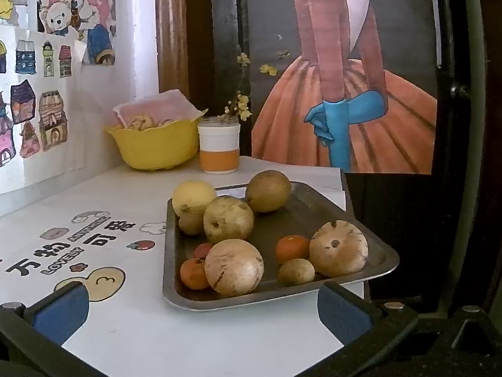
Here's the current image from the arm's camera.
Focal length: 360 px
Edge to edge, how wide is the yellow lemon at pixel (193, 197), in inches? 2.1
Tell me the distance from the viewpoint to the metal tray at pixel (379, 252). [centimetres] 28.6
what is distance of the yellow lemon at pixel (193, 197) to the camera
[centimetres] 42.3
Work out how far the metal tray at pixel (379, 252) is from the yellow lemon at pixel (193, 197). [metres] 0.222
